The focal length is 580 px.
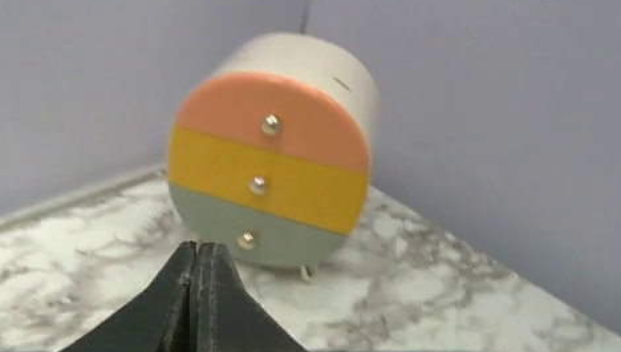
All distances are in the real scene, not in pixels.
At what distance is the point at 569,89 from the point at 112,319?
0.770 m

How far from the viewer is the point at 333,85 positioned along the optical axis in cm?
62.3

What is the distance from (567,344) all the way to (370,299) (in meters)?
0.234

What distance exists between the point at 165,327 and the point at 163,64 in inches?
29.87

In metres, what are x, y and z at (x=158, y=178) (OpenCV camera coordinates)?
(-0.227, 0.004, 0.836)

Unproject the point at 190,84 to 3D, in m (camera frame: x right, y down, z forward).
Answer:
(-0.184, -0.139, 0.860)

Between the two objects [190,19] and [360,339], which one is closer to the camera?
[360,339]

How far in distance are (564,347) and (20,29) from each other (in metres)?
0.733

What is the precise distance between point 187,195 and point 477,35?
0.450 m

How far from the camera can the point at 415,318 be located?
0.705m

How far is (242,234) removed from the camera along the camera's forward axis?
675 mm

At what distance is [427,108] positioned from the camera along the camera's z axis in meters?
0.895

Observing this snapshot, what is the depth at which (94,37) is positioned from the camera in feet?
2.268

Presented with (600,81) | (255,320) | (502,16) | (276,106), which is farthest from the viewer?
(502,16)

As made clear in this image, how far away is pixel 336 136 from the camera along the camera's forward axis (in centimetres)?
60.1

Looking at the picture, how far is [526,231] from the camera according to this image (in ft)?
2.796

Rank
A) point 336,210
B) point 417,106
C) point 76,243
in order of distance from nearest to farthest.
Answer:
point 336,210 → point 76,243 → point 417,106

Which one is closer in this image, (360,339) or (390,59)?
(360,339)

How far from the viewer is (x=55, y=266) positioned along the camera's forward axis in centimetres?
64.4

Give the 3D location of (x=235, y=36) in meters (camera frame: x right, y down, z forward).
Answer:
(-0.118, -0.215, 0.884)

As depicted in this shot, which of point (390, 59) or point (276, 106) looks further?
point (390, 59)

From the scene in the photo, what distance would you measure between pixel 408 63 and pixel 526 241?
30.7cm

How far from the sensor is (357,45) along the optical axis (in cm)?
94.5
